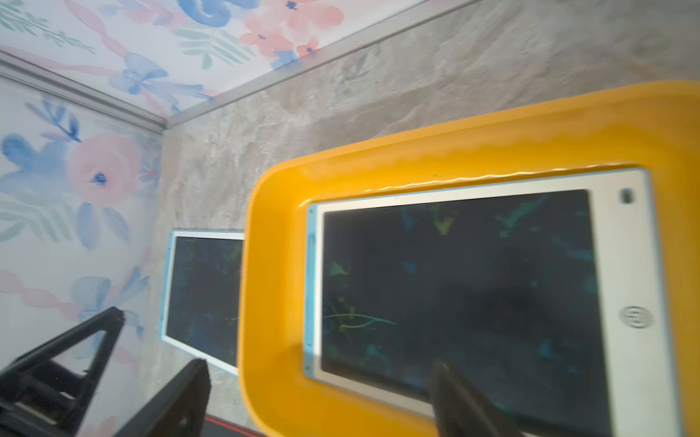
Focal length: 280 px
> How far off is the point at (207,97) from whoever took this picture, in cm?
46.8 centimeters
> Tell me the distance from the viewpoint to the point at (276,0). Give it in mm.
290 millimeters
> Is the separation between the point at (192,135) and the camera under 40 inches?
Yes
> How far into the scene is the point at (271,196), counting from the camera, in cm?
31.0 centimeters
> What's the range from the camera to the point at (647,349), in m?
0.184 meters
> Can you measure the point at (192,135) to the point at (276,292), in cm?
34.5 centimeters
